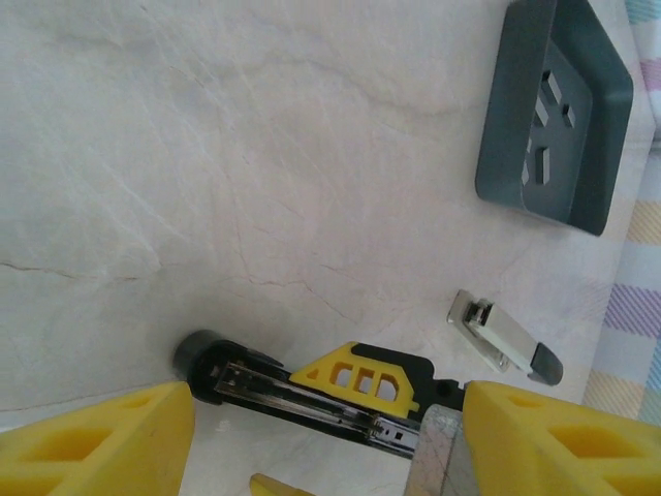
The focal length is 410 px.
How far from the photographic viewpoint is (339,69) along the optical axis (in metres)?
0.225

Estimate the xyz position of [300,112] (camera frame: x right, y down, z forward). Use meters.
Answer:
(-0.013, -0.072, 0.211)

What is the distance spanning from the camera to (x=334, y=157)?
9.16 inches

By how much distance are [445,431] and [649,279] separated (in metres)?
0.888

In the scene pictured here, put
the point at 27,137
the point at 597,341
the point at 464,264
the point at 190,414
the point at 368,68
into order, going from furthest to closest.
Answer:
1. the point at 597,341
2. the point at 464,264
3. the point at 368,68
4. the point at 27,137
5. the point at 190,414

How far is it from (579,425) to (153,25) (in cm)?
18.5

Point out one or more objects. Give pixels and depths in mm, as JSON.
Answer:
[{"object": "stapler", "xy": [279, 389], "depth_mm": 193}, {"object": "tray", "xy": [516, 124], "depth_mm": 314}]

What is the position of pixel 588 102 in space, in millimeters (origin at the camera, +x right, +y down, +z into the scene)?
(318, -177, 483)

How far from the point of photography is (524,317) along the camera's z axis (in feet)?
1.549

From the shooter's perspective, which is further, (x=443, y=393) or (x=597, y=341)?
(x=597, y=341)

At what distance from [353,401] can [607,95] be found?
0.510 metres

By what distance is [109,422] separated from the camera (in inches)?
2.78

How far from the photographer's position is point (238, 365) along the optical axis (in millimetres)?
186

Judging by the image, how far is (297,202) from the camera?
221mm

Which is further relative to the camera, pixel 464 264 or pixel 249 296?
pixel 464 264

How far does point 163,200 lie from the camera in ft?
0.564

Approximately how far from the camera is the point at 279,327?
0.742ft

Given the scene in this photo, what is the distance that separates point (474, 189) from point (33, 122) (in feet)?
1.010
